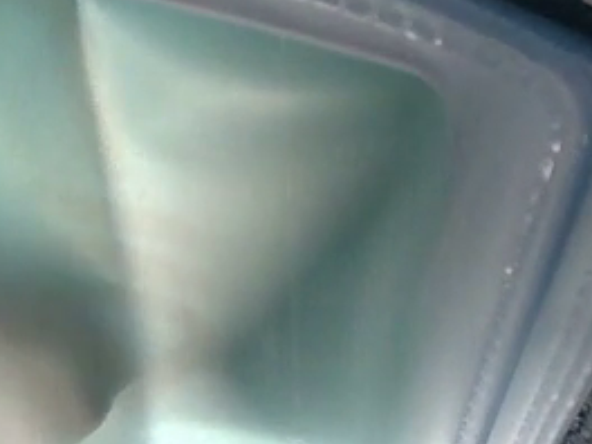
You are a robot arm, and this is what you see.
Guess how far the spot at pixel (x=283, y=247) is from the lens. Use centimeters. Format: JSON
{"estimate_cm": 7.3}
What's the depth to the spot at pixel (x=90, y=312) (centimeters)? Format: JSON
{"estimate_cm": 9.0}
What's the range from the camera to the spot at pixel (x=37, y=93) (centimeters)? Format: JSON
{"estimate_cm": 7.0}
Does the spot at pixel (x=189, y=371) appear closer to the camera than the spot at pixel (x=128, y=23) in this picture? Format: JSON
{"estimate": false}
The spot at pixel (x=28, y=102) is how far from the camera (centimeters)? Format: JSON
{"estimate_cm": 7.1}
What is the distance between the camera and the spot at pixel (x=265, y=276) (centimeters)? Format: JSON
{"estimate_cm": 7.7}
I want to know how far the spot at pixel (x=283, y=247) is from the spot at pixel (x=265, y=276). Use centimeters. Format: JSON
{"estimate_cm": 0.5}
